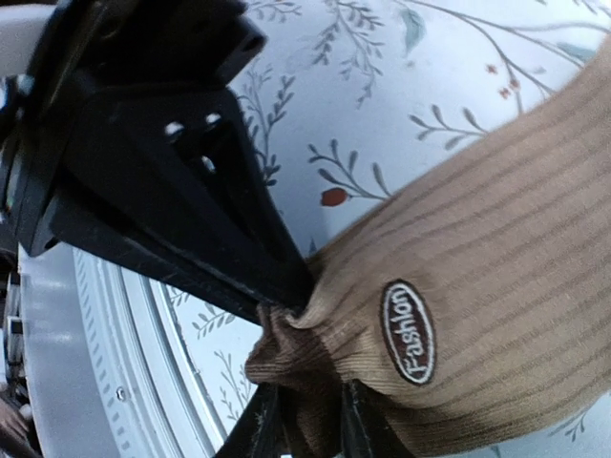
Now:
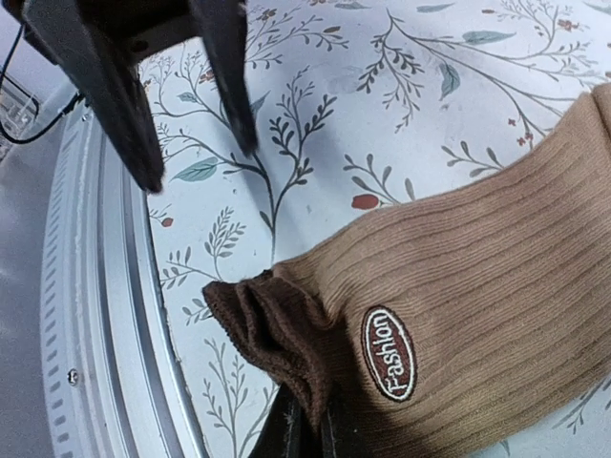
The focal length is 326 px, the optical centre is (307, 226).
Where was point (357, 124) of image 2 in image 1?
[318, 105]
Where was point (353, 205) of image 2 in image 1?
[322, 203]
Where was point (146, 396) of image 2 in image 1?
[179, 404]
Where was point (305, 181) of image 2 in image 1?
[275, 181]
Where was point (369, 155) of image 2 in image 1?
[333, 140]
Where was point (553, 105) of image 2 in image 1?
[542, 37]
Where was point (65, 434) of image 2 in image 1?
[126, 443]
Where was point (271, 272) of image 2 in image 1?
moved
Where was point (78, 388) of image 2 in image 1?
[128, 403]
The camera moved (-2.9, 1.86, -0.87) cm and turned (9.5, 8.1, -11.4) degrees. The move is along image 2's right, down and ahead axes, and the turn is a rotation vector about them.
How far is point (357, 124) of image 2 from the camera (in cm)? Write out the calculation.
Match in image 1: (318, 105)
Lens distortion: too large to triangulate
Depth ≈ 14.2 cm
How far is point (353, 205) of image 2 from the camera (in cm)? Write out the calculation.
Match in image 1: (322, 203)
Lens distortion: small
Without the rotation = (322, 203) rotated by (-9.5, -8.1, 11.4) degrees = (275, 256)
Parallax in x = 275 - 353 = -78 px
Pixels from centre = 275 - 307 = -32 px
Depth = (focal length * move right - pixels from centre * move ahead) / parallax = (326 * (-2.9) - (-32) * (-0.87)) / (-78) = (-945.4 - 27.84) / (-78) = -973.24 / (-78) = 12.5 cm
